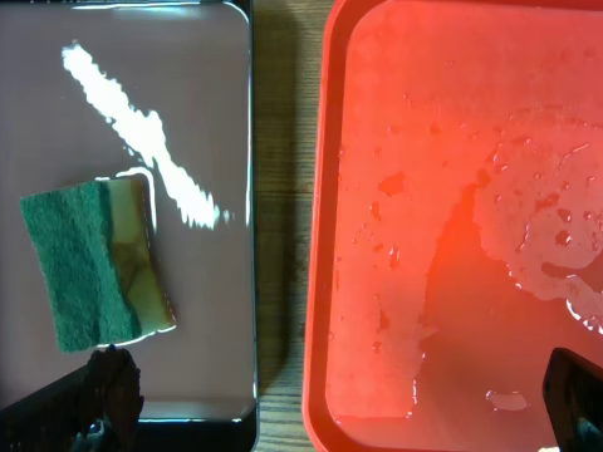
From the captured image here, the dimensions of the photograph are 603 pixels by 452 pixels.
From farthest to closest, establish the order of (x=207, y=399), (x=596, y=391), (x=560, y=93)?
(x=207, y=399), (x=560, y=93), (x=596, y=391)

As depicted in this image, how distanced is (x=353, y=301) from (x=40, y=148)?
20.7cm

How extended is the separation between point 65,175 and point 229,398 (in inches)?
6.54

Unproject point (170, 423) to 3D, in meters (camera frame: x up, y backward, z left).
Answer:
(-0.122, -0.259, 0.080)

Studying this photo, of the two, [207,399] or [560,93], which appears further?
[207,399]

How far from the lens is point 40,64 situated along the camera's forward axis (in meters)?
0.254

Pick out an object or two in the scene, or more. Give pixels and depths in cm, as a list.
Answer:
- red tray (506, 188): 23.1 cm

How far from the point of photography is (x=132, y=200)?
0.241 meters

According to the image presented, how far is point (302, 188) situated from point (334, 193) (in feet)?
0.064

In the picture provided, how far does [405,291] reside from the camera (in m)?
0.241

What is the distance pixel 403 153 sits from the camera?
23.6 cm

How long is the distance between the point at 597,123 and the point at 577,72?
1.28 inches

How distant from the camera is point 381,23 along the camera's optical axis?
0.233m

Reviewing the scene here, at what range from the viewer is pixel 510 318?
0.775ft

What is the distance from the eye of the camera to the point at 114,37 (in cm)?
24.8

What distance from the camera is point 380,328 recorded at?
244 millimetres

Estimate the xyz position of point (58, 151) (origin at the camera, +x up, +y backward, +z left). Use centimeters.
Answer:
(4.4, -25.6, 14.3)

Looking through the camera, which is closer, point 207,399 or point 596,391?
point 596,391
